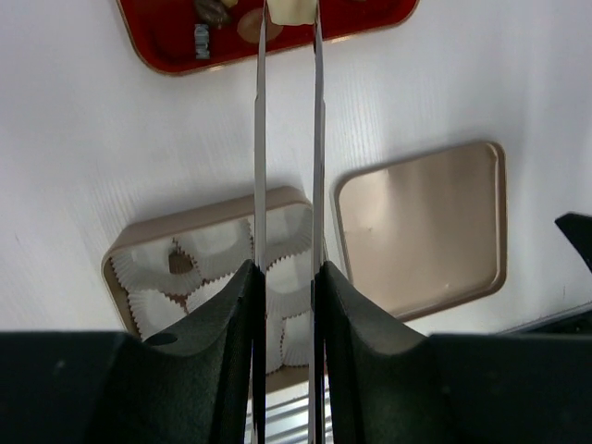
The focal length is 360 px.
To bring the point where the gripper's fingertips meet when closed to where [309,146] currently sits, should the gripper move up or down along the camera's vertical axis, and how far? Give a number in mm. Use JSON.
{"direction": "up", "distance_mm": 91}

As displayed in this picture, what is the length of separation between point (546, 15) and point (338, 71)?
0.707ft

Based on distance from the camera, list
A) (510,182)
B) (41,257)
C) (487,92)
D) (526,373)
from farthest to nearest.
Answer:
(510,182), (487,92), (41,257), (526,373)

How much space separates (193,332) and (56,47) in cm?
30.9

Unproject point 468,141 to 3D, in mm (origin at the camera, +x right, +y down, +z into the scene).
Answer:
(178, -85, 375)

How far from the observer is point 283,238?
0.36 metres

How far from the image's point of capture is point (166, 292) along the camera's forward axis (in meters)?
0.33

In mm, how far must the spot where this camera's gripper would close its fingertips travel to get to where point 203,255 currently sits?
194

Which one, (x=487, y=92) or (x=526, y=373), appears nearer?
(x=526, y=373)

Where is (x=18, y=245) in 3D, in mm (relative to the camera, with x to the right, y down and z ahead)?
(-249, 19, 321)

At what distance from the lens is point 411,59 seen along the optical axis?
13.28 inches

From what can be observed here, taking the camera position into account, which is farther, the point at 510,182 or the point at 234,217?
the point at 510,182

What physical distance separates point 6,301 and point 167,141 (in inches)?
8.42

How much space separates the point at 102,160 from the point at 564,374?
34.8cm

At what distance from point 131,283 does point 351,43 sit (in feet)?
0.96

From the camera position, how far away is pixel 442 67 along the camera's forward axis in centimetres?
34.6

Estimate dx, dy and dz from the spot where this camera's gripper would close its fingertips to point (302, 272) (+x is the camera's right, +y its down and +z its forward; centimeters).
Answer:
(1.0, 3.2, 23.0)

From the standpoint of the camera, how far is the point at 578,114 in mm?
390

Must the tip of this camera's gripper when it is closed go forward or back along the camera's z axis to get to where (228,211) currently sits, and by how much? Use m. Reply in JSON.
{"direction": "forward", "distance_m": 0.164}

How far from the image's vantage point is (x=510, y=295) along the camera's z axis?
453mm

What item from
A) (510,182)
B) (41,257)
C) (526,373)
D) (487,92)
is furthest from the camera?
(510,182)

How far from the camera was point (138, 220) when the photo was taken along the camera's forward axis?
335 mm

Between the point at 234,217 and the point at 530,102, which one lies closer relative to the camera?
the point at 234,217

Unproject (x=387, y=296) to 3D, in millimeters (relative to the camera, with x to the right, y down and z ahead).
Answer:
(103, 83, 416)

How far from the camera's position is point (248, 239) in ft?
1.08

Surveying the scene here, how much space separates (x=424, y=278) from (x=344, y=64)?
249 mm

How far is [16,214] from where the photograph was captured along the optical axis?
12.30 inches
